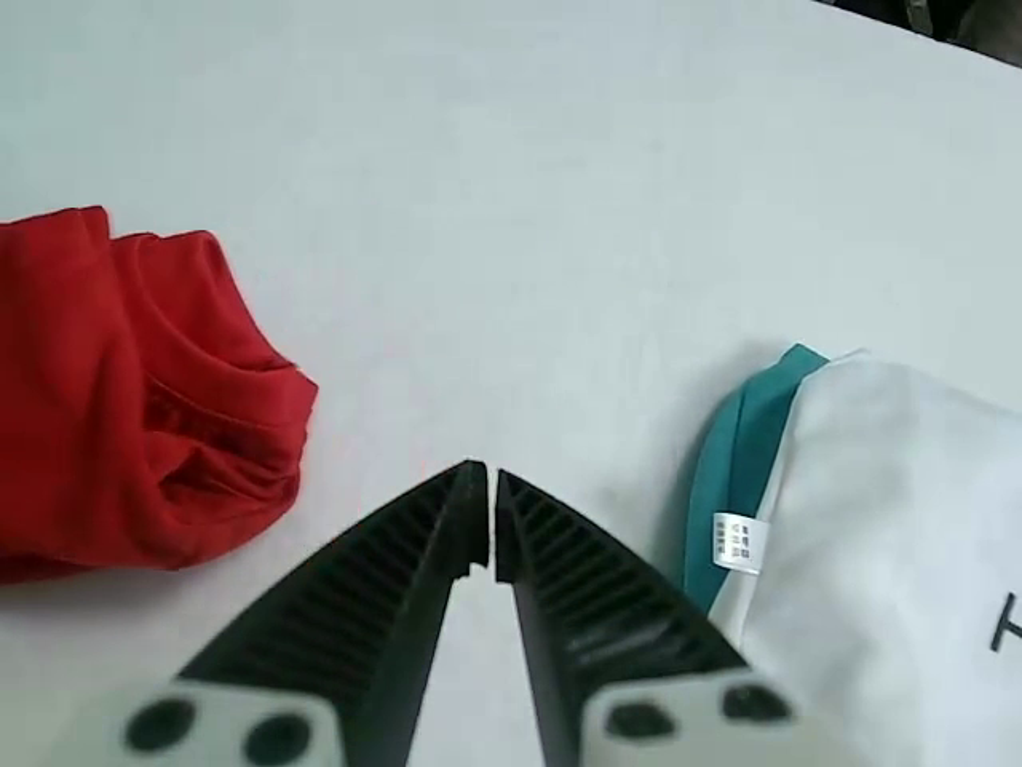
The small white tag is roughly 14mm across.
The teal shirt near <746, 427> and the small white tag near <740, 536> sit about 55mm from each other.
